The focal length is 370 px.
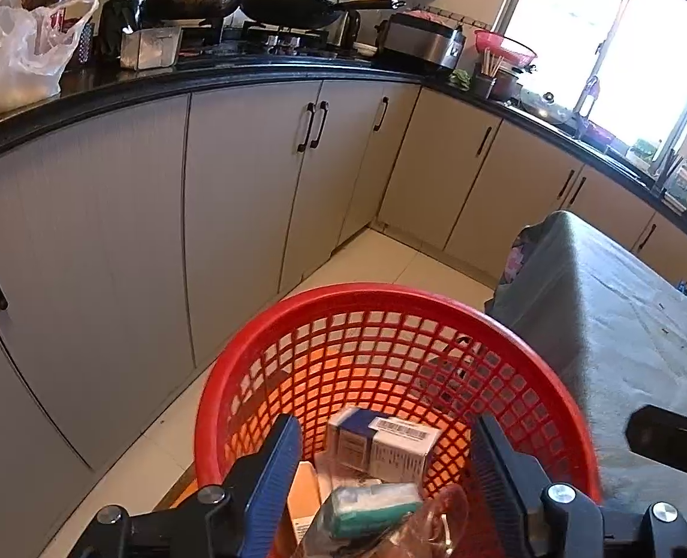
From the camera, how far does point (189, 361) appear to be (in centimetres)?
83.6

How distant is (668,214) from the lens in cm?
103.9

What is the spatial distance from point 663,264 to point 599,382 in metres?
1.47

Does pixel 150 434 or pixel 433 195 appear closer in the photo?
pixel 150 434

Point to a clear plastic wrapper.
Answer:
(426, 545)

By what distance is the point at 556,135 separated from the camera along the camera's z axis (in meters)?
1.18

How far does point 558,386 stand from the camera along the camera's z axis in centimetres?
18.9

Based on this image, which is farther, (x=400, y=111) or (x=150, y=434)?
(x=400, y=111)

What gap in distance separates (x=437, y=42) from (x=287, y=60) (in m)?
0.88

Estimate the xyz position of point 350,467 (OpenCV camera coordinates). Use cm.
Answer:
(0.3, 13.6, 24.3)

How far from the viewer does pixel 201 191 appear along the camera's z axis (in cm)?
63.2

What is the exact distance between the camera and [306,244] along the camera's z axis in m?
1.19

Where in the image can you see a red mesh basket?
[540,383]

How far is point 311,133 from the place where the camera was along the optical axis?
0.86m

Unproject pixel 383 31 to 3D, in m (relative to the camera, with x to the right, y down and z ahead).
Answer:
(0.131, -1.064, 1.309)

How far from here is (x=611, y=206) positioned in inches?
45.95

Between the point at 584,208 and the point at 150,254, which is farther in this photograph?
the point at 584,208

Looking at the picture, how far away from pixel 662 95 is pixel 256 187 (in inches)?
80.46

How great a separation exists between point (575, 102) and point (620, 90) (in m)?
0.28

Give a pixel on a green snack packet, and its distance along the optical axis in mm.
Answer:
(369, 512), 152 mm
